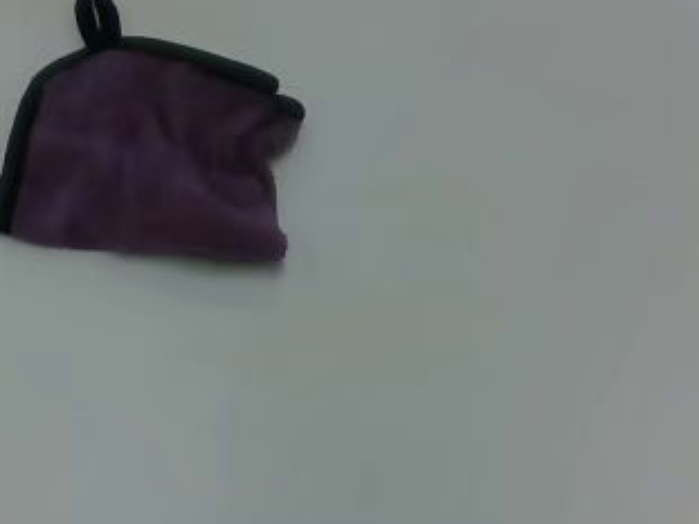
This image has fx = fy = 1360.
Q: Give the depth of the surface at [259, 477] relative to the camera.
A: 509 mm
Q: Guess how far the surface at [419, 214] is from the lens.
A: 588 mm
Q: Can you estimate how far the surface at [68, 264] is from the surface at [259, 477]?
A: 120 mm
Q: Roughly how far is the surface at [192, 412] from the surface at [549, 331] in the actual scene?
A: 150 mm
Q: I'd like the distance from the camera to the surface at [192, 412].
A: 520 mm
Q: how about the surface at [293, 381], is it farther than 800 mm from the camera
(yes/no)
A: no
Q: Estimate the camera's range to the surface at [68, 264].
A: 548 mm
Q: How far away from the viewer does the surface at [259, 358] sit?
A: 537 mm
